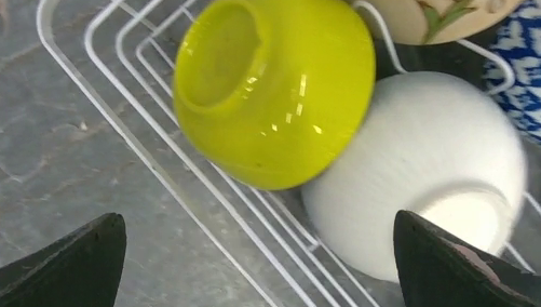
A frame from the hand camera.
Checking: how far is the lime-green bowl @ (273, 78) from my camera right now? (Unit: inches) Number only.
8.0
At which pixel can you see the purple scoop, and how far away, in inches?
Not found
